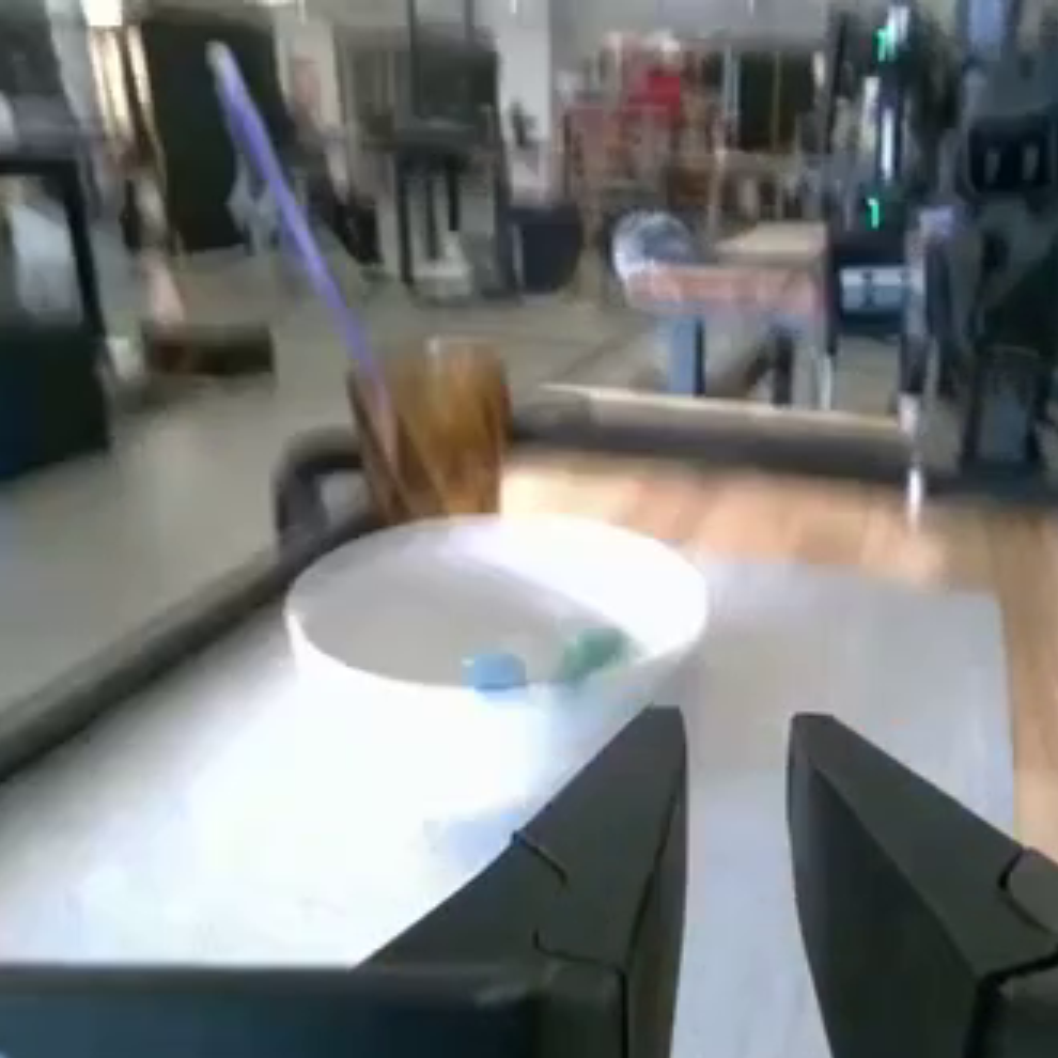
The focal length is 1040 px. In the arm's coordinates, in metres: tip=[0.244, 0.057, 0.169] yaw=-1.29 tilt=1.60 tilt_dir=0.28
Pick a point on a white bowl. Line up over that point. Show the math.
White bowl: at (444, 591)
Going straight down, the gripper lands: below the picture
Offset right in the picture: about -0.106 m
Offset up in the picture: about 0.329 m
Picture right, in the arm's axes = (cos(yaw), sin(yaw)) = (cos(-1.29), sin(-1.29)) = (0.277, -0.961)
Picture up, in the arm's axes = (-sin(yaw), cos(yaw)) = (0.961, 0.277)
Move = offset right * picture right + offset up * picture up = -0.106 * (0.277, -0.961) + 0.329 * (0.961, 0.277) = (0.287, 0.193) m
New position = tip + move = (0.244, 0.057) + (0.287, 0.193) = (0.531, 0.250) m
Length of the move = sqrt(0.287^2 + 0.193^2) = 0.346 m
Lined up before the move (within 0.02 m)? 0.346 >= 0.02, so no
